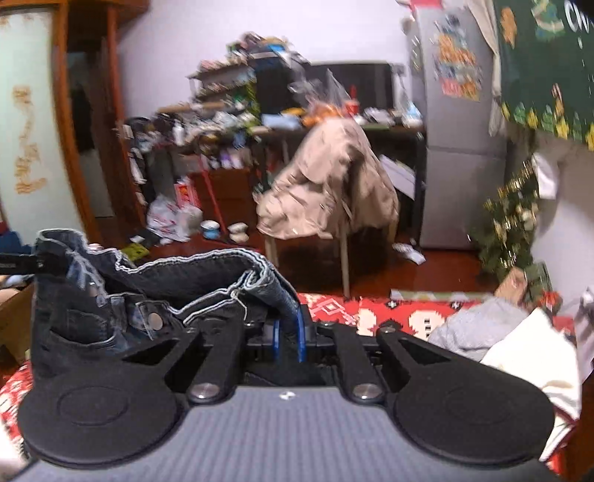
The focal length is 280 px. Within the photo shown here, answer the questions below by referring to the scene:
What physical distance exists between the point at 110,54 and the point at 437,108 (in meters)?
2.711

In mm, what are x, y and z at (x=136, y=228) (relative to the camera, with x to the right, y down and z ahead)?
(-1379, -172, 2176)

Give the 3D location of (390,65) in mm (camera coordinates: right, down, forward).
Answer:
(658, -1192, 1410)

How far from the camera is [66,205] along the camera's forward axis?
1.419 metres

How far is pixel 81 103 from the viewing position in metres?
2.039

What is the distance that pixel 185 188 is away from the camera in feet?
6.629

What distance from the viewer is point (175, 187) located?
6.787 ft

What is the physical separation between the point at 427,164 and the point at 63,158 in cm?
227.2

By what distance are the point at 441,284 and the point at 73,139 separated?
249.6 cm

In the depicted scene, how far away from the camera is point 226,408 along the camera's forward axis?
5.2 cm

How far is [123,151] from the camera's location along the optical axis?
183.5 centimetres

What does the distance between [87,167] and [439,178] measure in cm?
326.6

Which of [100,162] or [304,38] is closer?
[304,38]

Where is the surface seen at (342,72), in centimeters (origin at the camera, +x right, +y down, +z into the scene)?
(34.2, -113.4, 148.9)

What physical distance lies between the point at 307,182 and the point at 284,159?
88.7 cm

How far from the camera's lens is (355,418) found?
1.93 inches

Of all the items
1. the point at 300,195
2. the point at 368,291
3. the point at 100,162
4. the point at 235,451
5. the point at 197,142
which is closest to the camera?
the point at 235,451

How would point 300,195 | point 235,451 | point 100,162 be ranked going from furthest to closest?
point 100,162 > point 300,195 > point 235,451

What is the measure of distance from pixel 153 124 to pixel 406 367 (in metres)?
2.464

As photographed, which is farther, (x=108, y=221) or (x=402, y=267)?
(x=108, y=221)

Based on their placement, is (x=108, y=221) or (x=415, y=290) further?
(x=108, y=221)

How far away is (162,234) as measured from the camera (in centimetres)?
202.2

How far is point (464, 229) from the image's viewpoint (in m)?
1.286
